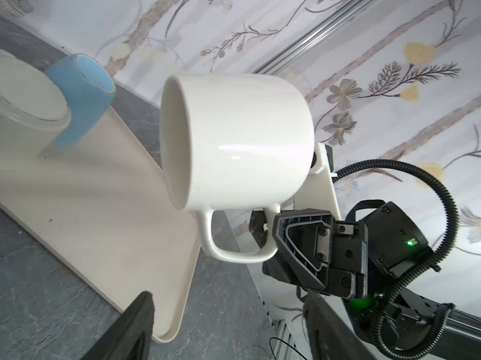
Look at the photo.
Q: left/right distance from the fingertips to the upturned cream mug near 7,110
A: left by 0.192 metres
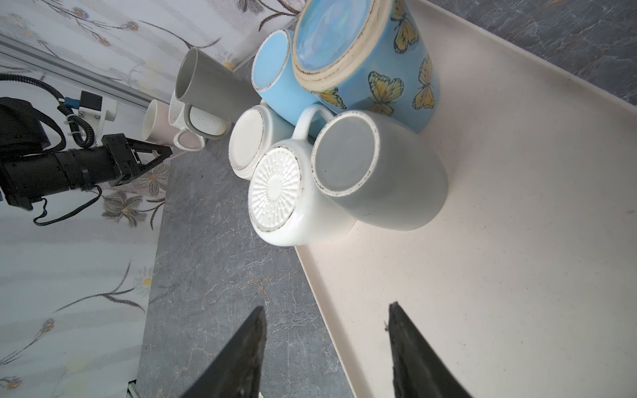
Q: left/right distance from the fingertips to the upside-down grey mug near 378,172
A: right by 0.030 metres
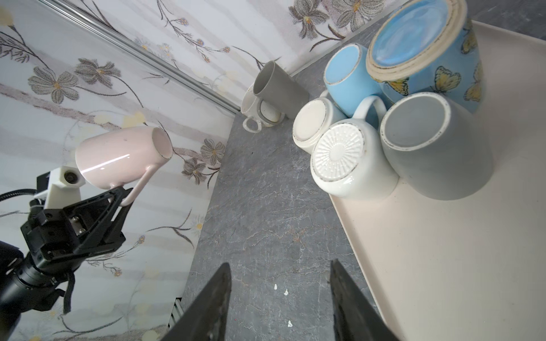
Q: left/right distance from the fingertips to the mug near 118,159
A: left by 0.229 metres
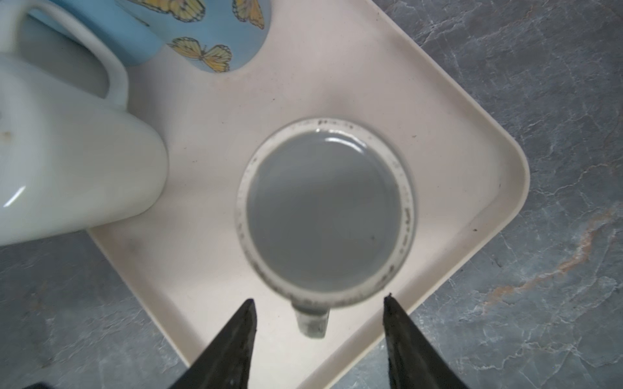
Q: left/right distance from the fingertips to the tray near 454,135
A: right by 0.096 metres
